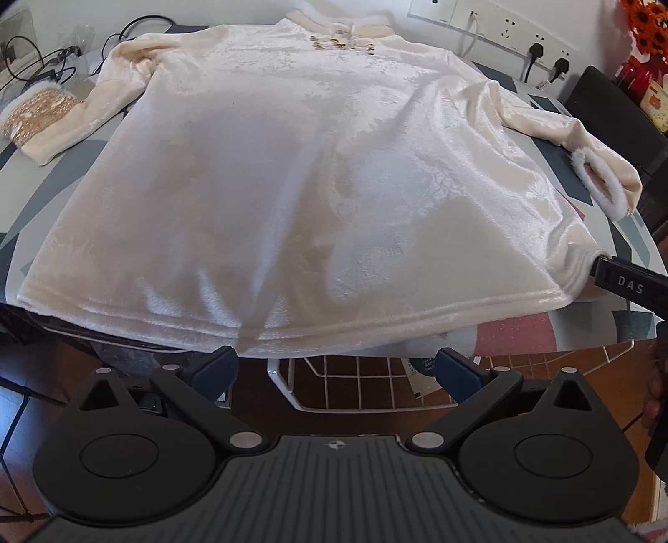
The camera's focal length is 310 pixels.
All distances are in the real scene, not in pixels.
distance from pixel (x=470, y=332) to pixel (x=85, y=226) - 27.2 cm.
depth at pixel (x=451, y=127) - 26.8 cm.
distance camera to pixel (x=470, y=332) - 18.9 cm.
